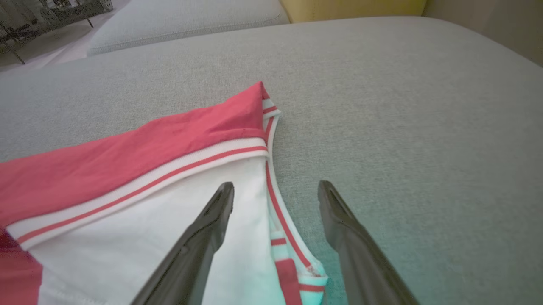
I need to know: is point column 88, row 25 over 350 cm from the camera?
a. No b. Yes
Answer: a
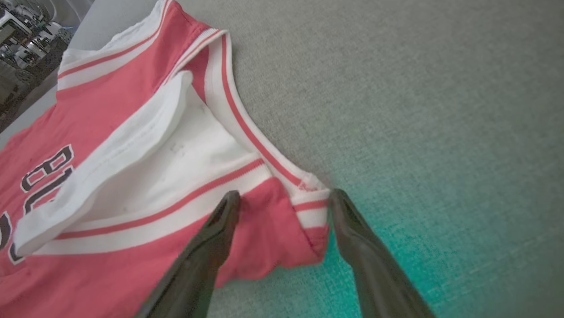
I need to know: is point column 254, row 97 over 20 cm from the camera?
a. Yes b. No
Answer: b
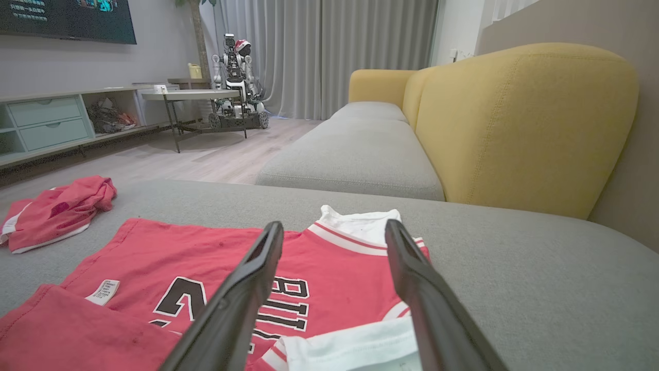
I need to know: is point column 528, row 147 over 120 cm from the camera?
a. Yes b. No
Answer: b
